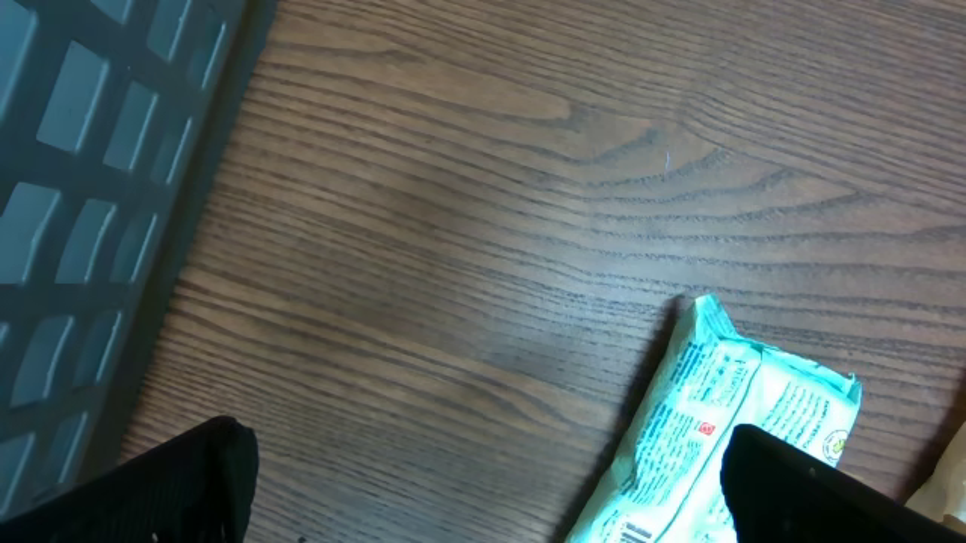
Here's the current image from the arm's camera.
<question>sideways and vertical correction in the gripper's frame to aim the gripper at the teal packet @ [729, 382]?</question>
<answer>right by 9.2 cm; down by 4.4 cm</answer>
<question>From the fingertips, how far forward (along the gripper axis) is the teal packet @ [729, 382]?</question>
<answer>7.4 cm</answer>
